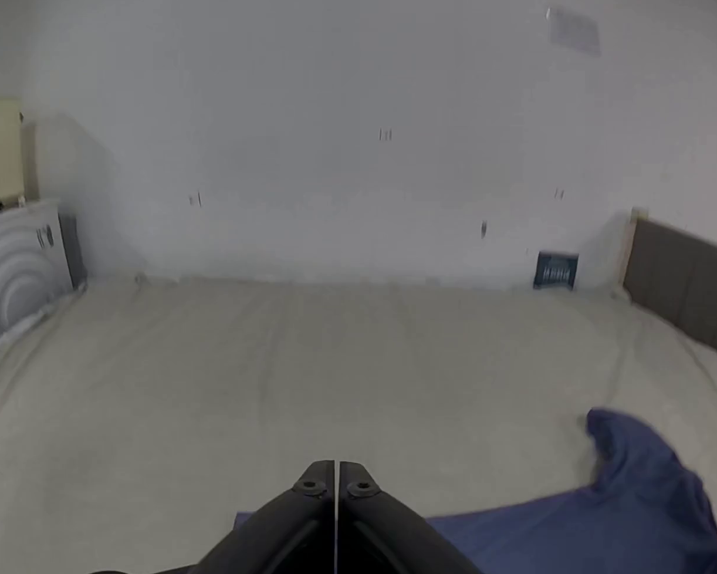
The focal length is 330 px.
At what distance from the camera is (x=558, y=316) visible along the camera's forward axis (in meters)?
0.814

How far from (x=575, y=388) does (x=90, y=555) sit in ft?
2.478

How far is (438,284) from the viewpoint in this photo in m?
1.063

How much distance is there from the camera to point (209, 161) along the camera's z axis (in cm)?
100.8

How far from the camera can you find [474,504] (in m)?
0.313

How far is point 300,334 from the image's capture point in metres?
0.677

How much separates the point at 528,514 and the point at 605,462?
0.165 m

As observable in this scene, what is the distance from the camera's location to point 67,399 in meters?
0.405

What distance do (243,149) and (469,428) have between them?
1.009m

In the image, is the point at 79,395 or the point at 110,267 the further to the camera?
the point at 110,267

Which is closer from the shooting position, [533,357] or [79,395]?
[79,395]

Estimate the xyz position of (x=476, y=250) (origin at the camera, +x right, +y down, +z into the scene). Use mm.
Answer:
(399, -126, 1087)

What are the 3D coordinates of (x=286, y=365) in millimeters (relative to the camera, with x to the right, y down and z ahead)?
(-127, 137, 565)

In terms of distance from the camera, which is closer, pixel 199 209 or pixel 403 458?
pixel 403 458

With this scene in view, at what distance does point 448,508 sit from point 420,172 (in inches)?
36.63

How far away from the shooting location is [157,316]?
0.723 meters

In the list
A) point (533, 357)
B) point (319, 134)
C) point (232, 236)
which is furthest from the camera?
point (232, 236)

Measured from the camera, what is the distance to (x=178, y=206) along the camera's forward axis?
1.060 m

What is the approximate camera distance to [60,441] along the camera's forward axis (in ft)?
1.058

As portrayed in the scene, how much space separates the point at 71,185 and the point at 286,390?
4.443 ft

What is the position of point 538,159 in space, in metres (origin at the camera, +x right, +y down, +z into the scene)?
(0.602, -0.435, 0.973)

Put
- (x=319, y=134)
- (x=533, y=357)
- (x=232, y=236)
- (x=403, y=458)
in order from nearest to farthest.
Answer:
(x=403, y=458) → (x=533, y=357) → (x=319, y=134) → (x=232, y=236)

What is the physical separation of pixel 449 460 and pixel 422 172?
2.830ft
